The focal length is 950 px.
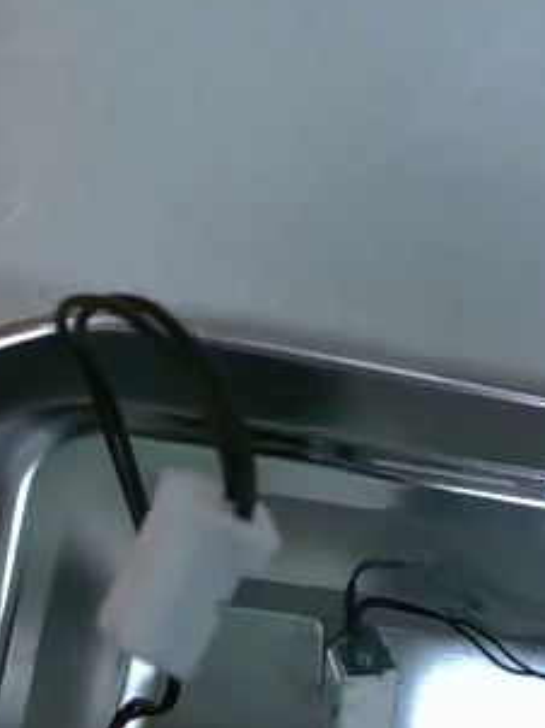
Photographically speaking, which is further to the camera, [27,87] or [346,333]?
[346,333]

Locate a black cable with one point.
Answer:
[237, 449]

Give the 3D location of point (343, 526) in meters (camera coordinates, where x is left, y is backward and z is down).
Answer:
(-0.012, -0.171, 0.029)

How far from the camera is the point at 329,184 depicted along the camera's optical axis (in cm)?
15.1

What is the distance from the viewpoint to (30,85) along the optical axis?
0.451 ft

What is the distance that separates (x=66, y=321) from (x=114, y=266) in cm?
3.2

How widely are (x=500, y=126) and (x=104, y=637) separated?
0.363ft

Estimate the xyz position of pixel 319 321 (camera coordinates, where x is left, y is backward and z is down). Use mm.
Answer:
(-7, -159, -7)

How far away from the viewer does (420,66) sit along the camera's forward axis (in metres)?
0.147

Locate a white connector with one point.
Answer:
(186,574)

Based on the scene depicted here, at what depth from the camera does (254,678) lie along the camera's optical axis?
179mm

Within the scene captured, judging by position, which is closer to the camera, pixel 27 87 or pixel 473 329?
pixel 27 87

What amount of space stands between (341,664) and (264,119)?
96mm

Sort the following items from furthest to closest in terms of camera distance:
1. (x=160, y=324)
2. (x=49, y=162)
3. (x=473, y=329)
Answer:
(x=473, y=329) → (x=49, y=162) → (x=160, y=324)

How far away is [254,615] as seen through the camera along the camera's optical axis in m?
0.174

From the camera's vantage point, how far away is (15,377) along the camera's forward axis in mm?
120

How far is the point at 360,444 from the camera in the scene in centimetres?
13.2

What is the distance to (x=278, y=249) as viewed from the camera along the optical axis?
0.153 meters

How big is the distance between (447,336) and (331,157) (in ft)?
0.121
